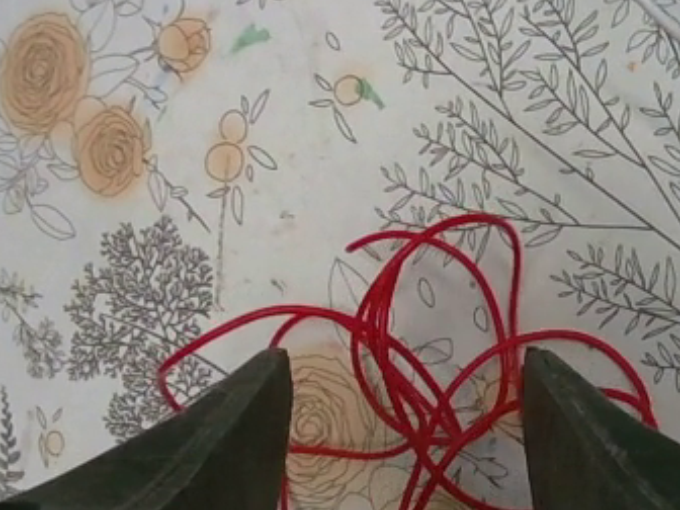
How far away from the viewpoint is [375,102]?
205 millimetres

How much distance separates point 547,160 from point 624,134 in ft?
0.060

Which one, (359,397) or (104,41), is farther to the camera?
(104,41)

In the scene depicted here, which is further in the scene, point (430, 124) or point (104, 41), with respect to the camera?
point (104, 41)

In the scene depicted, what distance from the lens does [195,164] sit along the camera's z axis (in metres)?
0.231

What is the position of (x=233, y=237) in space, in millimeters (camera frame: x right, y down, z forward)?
(-29, -5, 222)

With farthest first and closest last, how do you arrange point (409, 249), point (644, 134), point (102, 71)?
point (102, 71)
point (409, 249)
point (644, 134)

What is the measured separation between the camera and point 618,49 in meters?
0.176

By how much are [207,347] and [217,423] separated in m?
0.121

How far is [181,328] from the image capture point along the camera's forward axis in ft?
0.750

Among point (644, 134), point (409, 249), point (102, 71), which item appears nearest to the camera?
point (644, 134)

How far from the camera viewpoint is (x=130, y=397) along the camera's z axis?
0.236m

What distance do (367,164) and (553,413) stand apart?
106 millimetres

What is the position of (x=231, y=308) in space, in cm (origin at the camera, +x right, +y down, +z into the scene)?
(-2.9, 1.5, 22.1)

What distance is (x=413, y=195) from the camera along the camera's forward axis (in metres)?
0.198

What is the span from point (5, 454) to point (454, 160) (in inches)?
6.74

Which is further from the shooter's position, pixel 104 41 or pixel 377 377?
pixel 104 41

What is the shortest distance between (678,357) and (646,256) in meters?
0.023

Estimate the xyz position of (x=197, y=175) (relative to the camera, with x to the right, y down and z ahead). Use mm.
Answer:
(-40, -23, 230)

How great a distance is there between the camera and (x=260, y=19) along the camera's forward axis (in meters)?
0.224

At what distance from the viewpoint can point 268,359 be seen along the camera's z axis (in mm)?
139

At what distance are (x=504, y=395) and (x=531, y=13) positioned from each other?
91 mm

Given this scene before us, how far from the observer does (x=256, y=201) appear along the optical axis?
0.721 ft
